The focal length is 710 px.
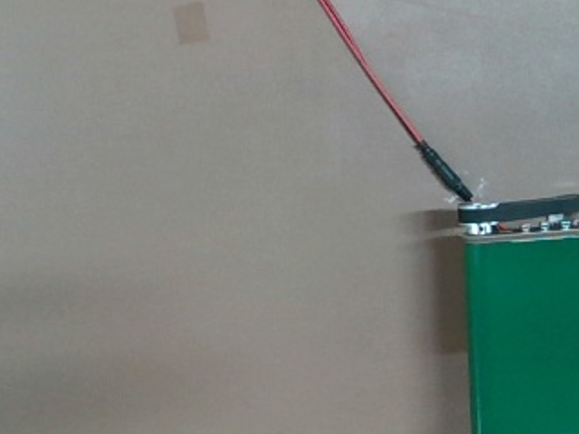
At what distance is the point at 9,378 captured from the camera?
563 mm

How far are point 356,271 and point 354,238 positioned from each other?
0.03 m

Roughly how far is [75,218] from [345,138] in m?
0.22

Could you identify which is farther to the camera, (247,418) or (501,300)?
(247,418)

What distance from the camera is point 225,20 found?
54.2cm

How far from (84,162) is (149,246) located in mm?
83

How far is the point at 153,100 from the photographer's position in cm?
54.6

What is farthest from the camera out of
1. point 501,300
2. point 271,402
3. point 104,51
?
point 271,402

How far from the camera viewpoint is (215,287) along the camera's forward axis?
56.3 cm

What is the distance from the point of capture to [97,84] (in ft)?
1.78

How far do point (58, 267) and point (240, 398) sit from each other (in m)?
0.18

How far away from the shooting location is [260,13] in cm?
54.2

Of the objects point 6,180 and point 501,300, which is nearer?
point 501,300

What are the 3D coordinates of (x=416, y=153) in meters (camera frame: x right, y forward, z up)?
(0.100, 0.559, 0.050)

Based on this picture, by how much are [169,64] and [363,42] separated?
15.1 cm

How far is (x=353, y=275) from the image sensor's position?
56.7 centimetres

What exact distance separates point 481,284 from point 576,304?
69 millimetres

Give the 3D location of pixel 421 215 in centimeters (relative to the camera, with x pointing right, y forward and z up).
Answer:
(10.5, 56.4, 0.2)

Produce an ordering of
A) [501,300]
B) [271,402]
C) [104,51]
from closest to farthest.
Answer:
[501,300] → [104,51] → [271,402]

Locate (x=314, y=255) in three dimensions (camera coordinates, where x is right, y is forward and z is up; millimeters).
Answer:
(20, 564, -30)

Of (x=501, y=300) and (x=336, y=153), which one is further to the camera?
(x=336, y=153)

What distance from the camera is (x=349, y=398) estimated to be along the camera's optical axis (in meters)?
0.58

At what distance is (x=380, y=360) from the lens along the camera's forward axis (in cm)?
57.5
